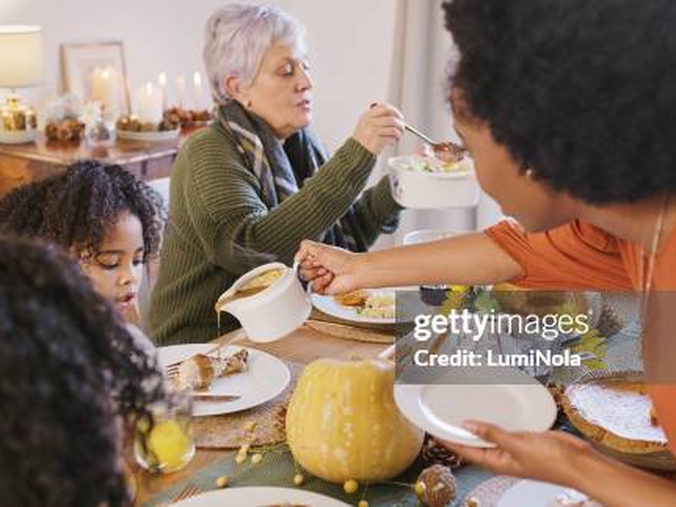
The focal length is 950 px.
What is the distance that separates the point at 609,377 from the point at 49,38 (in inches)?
103

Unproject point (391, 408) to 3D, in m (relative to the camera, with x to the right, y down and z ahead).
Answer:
(0.07, 0.20, 1.25)

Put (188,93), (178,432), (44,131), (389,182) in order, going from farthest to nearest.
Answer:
(188,93) → (44,131) → (389,182) → (178,432)

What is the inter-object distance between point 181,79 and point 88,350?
9.98 feet

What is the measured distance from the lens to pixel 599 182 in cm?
101

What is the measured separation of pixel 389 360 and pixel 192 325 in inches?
31.9

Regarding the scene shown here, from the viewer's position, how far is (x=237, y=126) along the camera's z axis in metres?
2.15

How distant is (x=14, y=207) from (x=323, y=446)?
0.75 meters

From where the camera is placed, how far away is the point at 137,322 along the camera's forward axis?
191 centimetres

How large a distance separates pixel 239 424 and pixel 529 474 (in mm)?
491

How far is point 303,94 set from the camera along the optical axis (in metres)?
2.25

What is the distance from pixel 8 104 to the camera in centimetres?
320

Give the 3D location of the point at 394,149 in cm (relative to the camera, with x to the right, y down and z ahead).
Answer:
(22, -40, 367)

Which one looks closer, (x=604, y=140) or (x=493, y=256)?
(x=604, y=140)

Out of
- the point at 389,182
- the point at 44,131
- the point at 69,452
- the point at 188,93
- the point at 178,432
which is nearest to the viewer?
the point at 69,452

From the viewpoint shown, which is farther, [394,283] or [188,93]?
[188,93]

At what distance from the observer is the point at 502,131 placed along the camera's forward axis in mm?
1046

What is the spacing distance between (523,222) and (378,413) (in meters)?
0.31

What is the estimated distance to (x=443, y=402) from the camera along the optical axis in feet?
4.30

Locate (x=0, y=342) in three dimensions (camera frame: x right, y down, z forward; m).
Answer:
(-0.24, 0.06, 0.67)

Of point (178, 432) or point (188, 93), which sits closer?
point (178, 432)

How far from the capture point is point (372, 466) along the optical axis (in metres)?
1.23

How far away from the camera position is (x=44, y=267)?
2.41 feet
